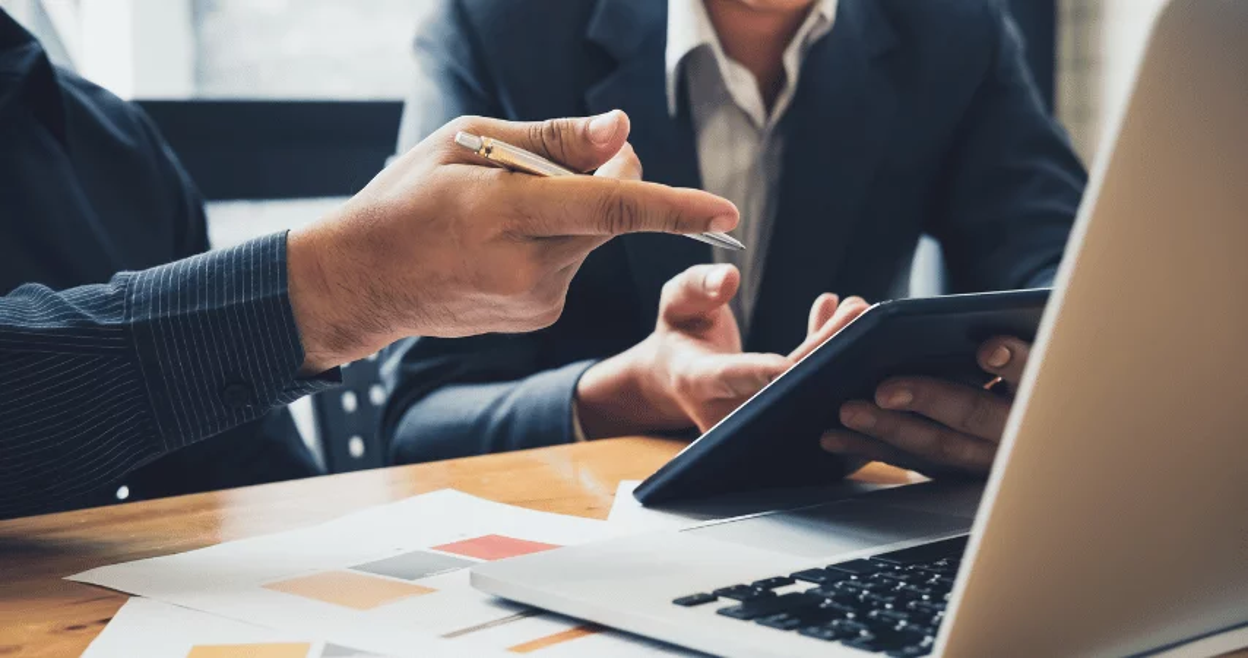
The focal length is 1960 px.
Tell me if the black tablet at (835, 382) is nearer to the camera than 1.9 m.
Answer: yes
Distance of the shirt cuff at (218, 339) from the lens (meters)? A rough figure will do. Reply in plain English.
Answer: About 0.94 m.
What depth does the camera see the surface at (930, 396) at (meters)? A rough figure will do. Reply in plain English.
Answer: 0.96 m.
